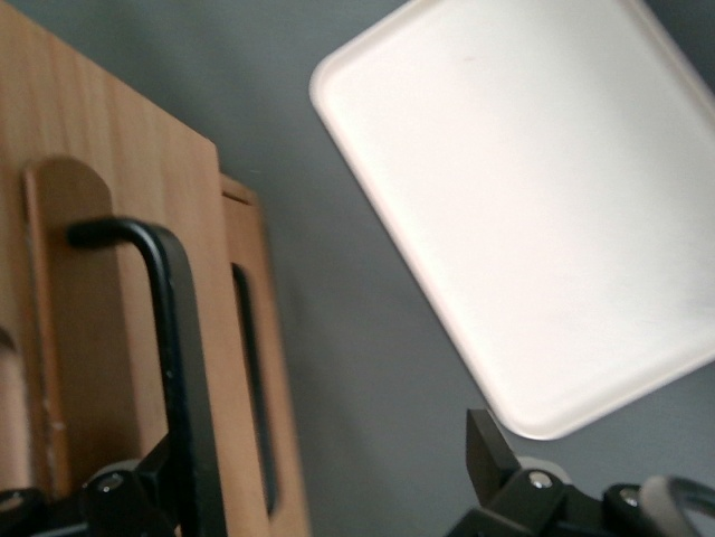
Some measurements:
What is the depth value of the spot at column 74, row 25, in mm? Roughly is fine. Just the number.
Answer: 448
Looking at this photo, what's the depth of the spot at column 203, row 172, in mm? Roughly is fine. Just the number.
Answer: 234
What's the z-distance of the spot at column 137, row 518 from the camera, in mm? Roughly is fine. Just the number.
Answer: 80
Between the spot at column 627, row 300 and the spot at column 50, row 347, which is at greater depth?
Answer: spot at column 627, row 300
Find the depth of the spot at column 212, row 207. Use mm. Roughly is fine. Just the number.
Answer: 235
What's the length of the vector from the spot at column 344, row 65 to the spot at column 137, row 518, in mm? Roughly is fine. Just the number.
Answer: 394
